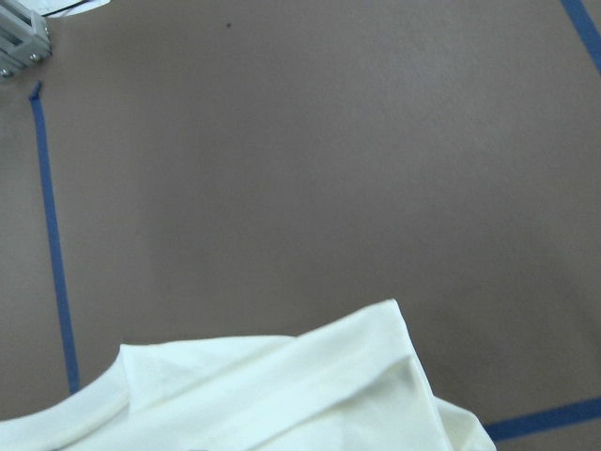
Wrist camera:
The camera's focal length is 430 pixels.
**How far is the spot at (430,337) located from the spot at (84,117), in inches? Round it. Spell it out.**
twelve inches

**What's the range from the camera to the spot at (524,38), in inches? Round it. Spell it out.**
eleven inches

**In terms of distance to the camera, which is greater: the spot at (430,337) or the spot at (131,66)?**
the spot at (131,66)

